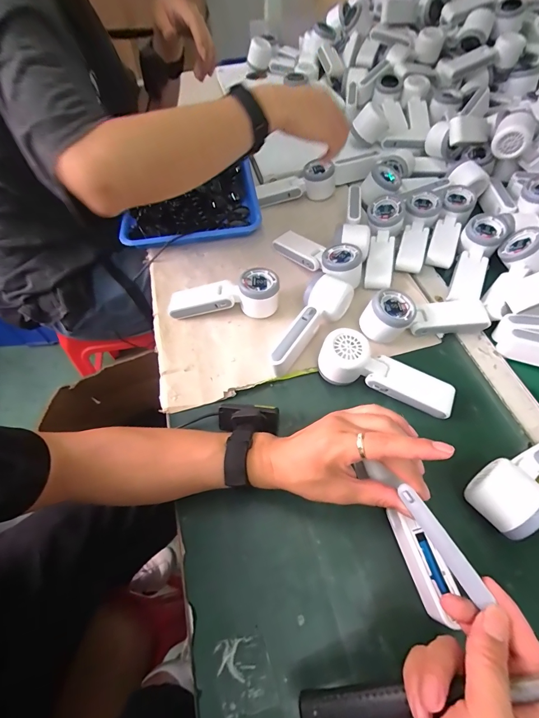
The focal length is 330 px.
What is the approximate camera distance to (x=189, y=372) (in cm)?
46.2

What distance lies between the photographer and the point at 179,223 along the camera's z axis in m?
0.638

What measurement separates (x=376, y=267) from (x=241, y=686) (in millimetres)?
519

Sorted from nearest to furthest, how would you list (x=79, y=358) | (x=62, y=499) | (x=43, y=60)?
(x=62, y=499), (x=43, y=60), (x=79, y=358)

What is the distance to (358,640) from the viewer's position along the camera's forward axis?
29.5 centimetres

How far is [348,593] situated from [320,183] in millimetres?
659

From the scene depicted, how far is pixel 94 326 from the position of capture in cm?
79.4

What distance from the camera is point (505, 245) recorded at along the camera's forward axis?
1.706ft

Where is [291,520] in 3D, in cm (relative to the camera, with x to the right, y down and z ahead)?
(2.3, 16.9, 35.1)

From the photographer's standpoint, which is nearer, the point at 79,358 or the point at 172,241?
the point at 172,241

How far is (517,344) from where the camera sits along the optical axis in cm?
43.2

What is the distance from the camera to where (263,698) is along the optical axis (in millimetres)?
280

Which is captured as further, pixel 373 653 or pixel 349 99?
pixel 349 99

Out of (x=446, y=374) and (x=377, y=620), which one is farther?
(x=446, y=374)

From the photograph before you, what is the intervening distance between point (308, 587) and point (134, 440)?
8.93 inches

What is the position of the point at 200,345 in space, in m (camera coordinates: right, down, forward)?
(-0.100, -0.019, 0.485)

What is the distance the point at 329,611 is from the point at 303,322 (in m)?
0.312

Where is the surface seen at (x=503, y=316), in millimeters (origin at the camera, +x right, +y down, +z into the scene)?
(316, -57, 450)

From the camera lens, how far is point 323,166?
62.7 centimetres

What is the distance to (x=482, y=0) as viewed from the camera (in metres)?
0.763

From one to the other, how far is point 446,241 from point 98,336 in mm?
781

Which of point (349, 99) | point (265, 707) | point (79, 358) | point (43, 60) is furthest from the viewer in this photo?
point (79, 358)

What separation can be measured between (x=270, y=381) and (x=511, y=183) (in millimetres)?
617
